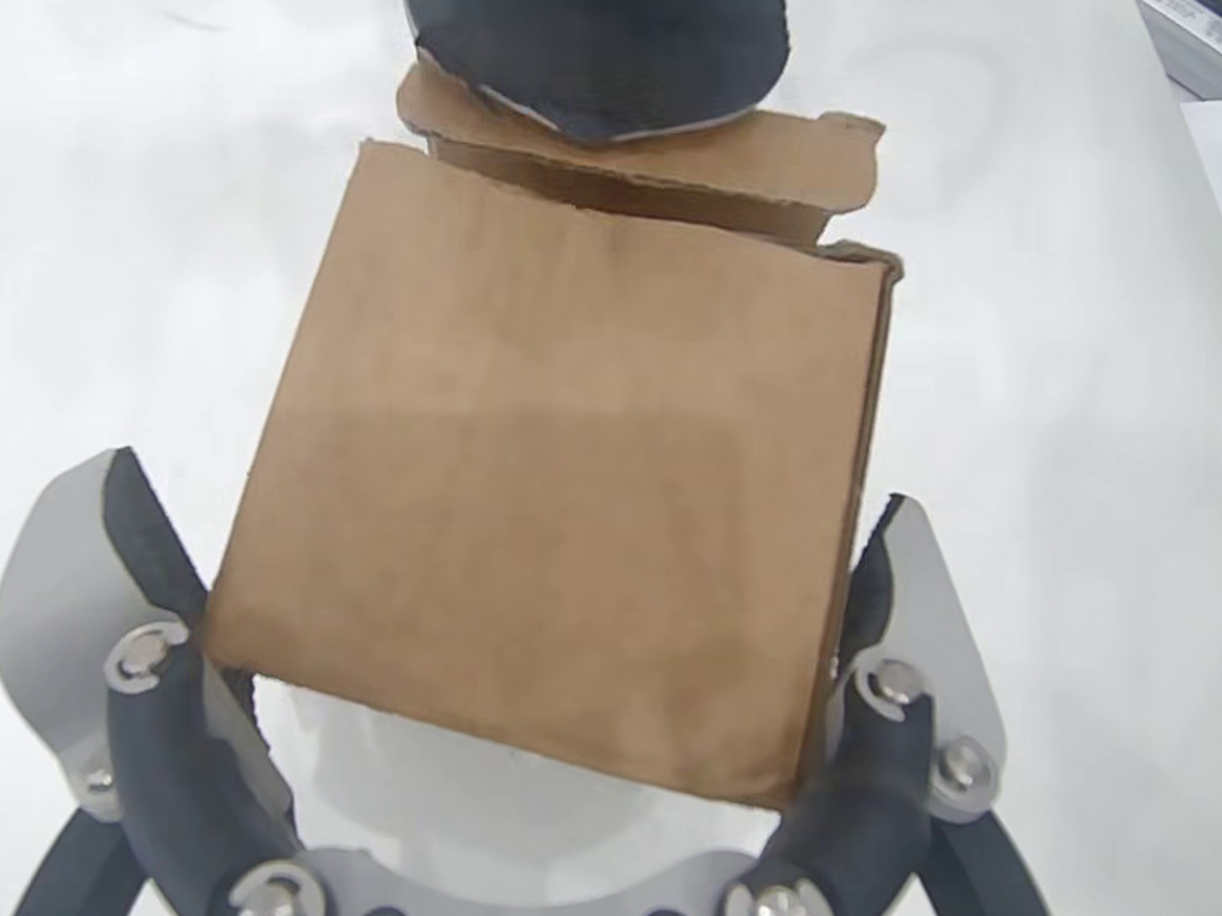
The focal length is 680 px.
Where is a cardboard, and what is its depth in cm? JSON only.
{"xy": [551, 499], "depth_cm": 8.8}
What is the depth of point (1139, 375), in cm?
17.9
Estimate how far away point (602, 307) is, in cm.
9.6
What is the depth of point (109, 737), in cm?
7.4
